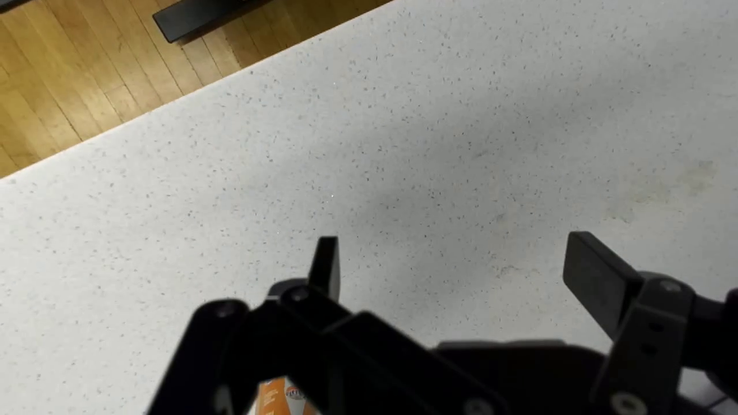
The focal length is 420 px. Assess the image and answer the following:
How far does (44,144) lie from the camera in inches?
44.37

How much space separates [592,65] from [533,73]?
0.064 m

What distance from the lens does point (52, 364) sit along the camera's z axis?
38.6 centimetres

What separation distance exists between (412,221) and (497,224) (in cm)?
9.2

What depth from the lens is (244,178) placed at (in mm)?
375

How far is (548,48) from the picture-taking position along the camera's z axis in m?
0.397

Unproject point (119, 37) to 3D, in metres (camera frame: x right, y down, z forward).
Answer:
(-0.657, -0.427, 1.090)

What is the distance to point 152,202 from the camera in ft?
1.200

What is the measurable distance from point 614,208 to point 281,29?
990mm

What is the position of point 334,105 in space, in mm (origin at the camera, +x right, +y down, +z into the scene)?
(-34, -86, 374)

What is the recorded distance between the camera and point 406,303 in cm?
44.0

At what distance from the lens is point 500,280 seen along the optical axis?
455 millimetres

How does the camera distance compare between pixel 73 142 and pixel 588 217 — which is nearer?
pixel 588 217

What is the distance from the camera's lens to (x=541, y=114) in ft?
1.356

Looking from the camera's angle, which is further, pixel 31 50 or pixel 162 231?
pixel 31 50

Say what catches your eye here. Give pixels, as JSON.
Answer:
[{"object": "can", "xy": [272, 399]}]

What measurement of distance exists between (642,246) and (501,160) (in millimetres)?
210

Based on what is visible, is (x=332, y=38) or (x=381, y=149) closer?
(x=332, y=38)
